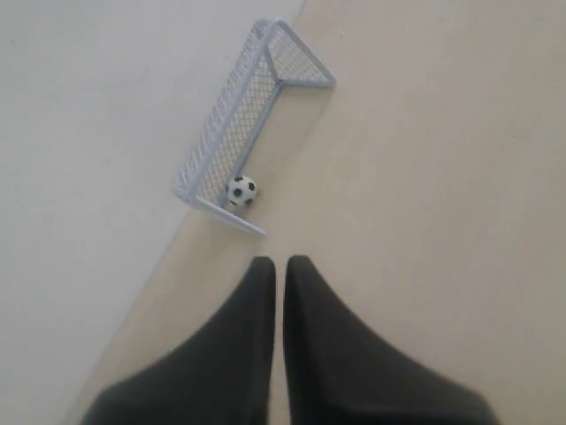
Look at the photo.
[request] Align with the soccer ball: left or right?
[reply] left
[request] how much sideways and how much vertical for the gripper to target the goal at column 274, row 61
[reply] 10 millimetres to the left; 36 millimetres up
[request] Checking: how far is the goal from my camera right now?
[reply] 523 millimetres
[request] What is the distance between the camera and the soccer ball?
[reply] 512 millimetres
